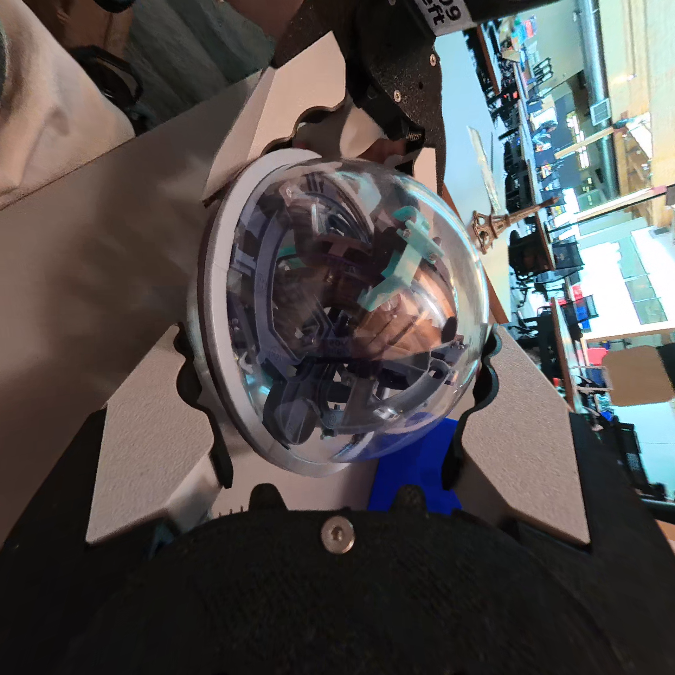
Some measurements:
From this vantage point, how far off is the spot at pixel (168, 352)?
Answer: 10.0 cm
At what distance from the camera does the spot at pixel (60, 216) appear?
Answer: 14.4 cm
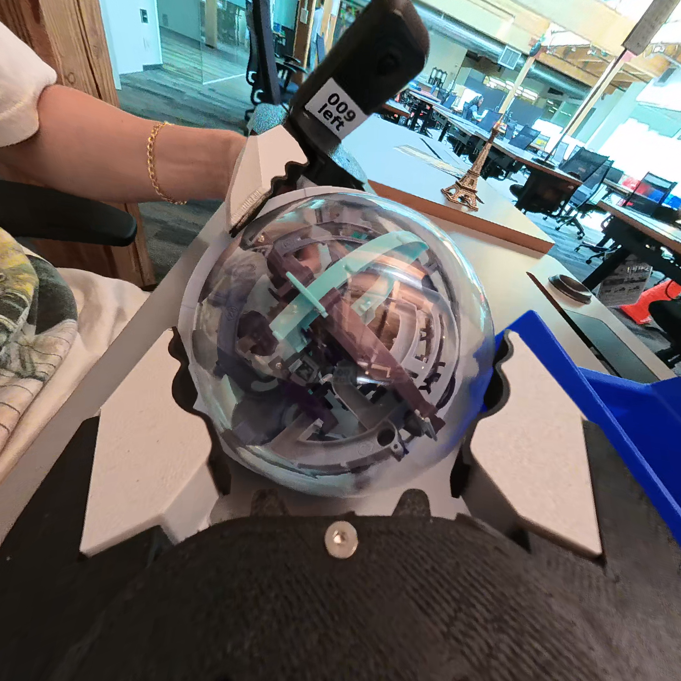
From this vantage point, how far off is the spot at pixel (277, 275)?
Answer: 11.4 cm
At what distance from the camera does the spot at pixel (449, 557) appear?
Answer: 4.7 cm
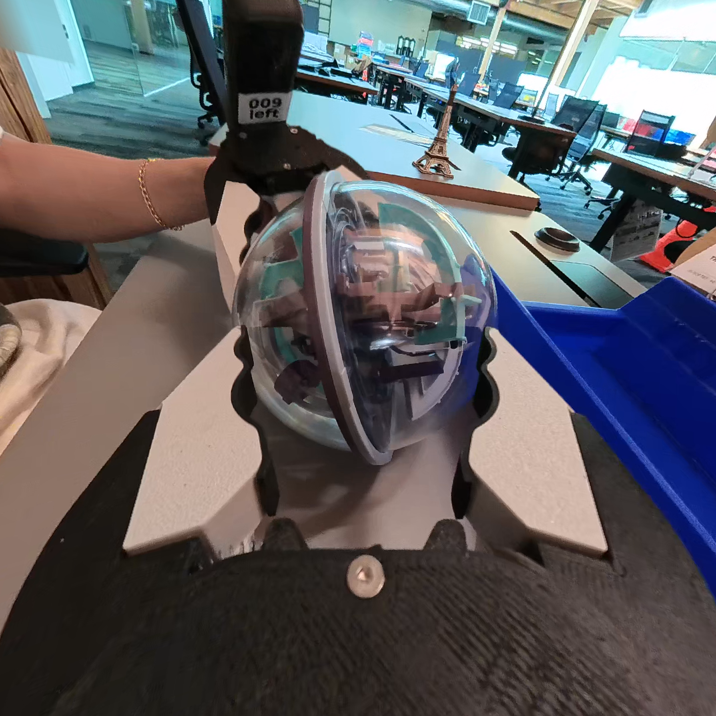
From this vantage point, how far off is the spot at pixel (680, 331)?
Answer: 29.0 cm
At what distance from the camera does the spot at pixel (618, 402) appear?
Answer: 31.2 cm
